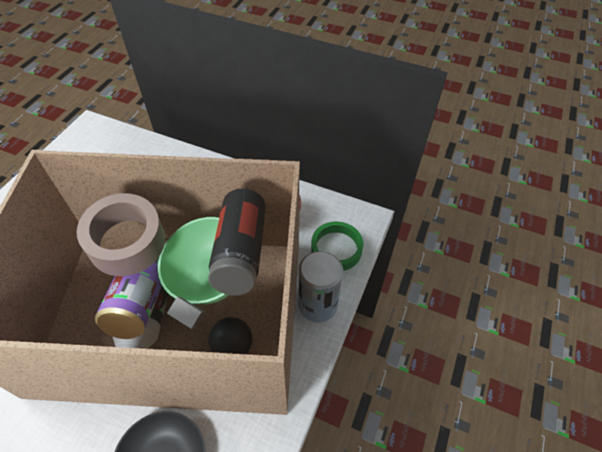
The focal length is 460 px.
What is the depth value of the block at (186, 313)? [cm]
Approx. 61.7 cm

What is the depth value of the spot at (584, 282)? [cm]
Approx. 179.1 cm

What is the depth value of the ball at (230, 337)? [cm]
Approx. 67.3 cm

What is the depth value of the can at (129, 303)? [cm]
Approx. 60.8 cm

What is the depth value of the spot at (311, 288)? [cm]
Approx. 66.9 cm

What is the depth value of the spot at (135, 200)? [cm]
Approx. 65.1 cm

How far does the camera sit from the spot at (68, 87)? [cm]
Approx. 248.7 cm

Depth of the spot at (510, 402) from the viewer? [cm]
Approx. 152.3 cm

